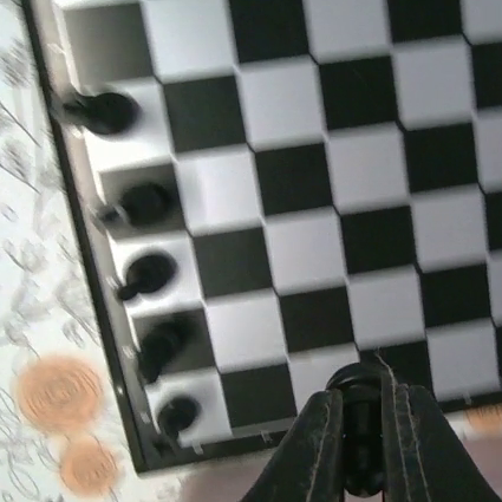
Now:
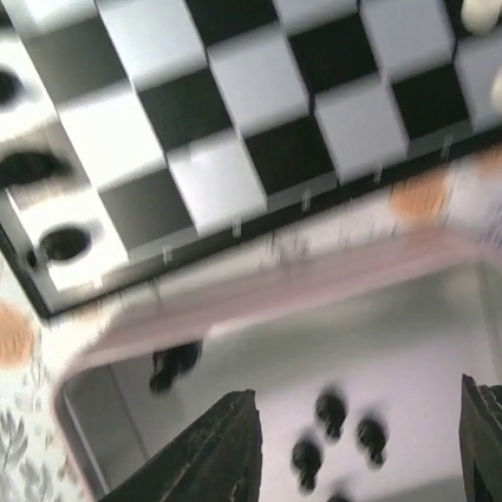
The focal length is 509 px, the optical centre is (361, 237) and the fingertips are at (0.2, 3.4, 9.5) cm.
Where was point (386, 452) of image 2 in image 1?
out of view
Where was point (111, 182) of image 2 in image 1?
[234, 366]
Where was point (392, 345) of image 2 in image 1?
out of view
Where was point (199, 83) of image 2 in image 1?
[333, 301]
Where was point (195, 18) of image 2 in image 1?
[346, 249]
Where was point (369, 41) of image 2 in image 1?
[488, 289]
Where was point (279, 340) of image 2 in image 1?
out of view
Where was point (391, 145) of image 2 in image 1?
[485, 377]
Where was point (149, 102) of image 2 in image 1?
[286, 309]
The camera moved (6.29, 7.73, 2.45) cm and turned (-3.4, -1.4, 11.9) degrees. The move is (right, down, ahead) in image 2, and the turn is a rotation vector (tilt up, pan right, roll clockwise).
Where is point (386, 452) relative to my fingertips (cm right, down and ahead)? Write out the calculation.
Match in image 1: out of view, so can't triangulate
Depth ≈ 26.3 cm
Right of the camera = (x - centre x) · depth / focal length = (386 - 361) · 26.3 / 509 = 1.3 cm
Down from the camera = (y - centre y) · depth / focal length = (452 - 237) · 26.3 / 509 = 11.1 cm
From the fingertips = (right, down, depth) - fingertips = (1.3, 11.1, 26.3) - (0.2, 3.4, 9.5) = (1.1, 7.7, 16.8) cm
Between the fingers? no
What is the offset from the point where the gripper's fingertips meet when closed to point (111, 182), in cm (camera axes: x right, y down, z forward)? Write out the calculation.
Match in image 1: (234, 366)
Lens distortion: small
With the camera's turn undone = (234, 366) rotated by (3.4, 1.4, -11.9) degrees = (274, 355)
Shift in y = 355 - 182 = 173 px
Pixels from centre = 355 - 237 = 118 px
Depth = (focal length · move down - pixels from centre · move ahead) / shift = (509 · 7.73 - 118 · 2.45) / 173 = (3934.57 - 289.1) / 173 = 3645.47 / 173 = 21.1 cm
Right of the camera = (x - centre x) · depth / focal length = (111 - 361) · 21.1 / 509 = -10.4 cm
Down from the camera = (y - centre y) · depth / focal length = (182 - 237) · 21.1 / 509 = -2.3 cm
From the fingertips = (right, down, depth) - fingertips = (-10.4, -2.3, 21.1) - (0.2, 3.4, 9.5) = (-10.6, -5.7, 11.6) cm
Between the fingers? no
